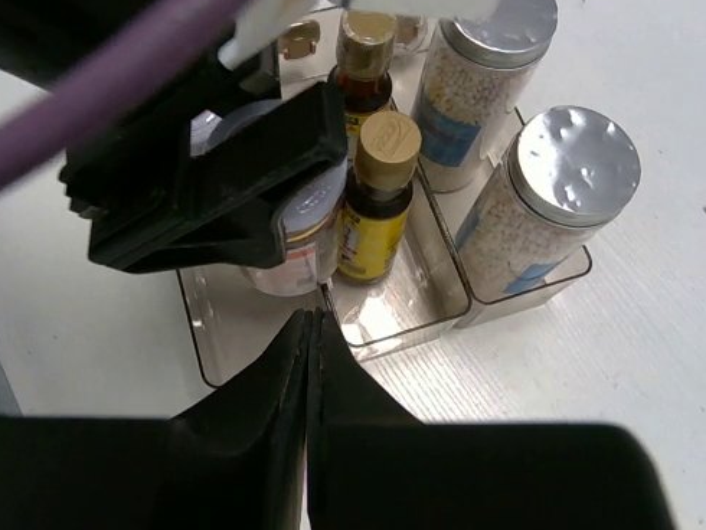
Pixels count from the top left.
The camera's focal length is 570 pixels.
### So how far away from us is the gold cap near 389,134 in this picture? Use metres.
~0.250 metres

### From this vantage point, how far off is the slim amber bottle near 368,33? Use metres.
~0.267 metres

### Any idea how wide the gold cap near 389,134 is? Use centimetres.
~2.7 centimetres

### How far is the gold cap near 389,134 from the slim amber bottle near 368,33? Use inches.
~2.2 inches

